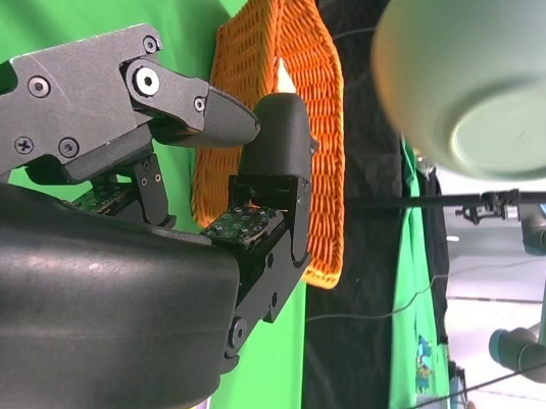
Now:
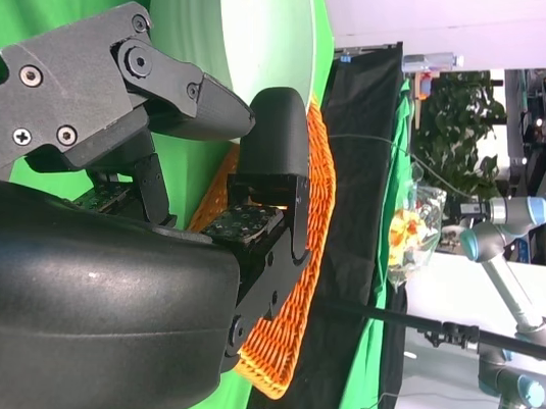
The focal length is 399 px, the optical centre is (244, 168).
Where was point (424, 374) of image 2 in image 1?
[469, 253]
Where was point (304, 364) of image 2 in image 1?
[352, 266]
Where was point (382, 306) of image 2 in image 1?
[417, 194]
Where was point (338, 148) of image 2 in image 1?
[340, 49]
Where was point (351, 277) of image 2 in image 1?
[380, 174]
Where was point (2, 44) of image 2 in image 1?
out of view
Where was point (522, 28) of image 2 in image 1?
out of view
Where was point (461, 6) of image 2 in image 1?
out of view
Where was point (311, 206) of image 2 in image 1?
[324, 102]
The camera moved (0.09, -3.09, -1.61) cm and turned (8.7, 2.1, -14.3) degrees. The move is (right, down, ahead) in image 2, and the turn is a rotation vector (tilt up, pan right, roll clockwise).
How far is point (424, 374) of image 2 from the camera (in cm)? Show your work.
Same point in image 1: (469, 253)
Lens distortion: small
Without the rotation = (469, 253) rotated by (-8.7, -2.1, 14.3) degrees = (426, 370)
Shift in y = 370 - 374 = -4 px, too small to triangulate
Depth by eye ≈ 158.2 cm
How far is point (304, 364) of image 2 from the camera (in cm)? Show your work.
Same point in image 1: (352, 266)
Lens distortion: small
Without the rotation = (352, 266) rotated by (-8.7, -2.1, 14.3) degrees = (306, 355)
Shift in y = 355 - 364 = -9 px, too small to triangulate
Depth by eye ≈ 84.6 cm
